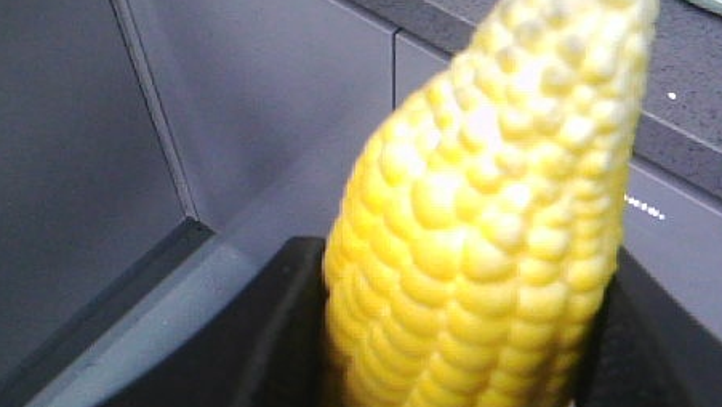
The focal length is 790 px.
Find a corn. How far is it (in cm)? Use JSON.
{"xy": [476, 236], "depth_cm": 9.4}
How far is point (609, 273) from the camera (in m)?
0.10
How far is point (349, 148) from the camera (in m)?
0.83
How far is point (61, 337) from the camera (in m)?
1.20
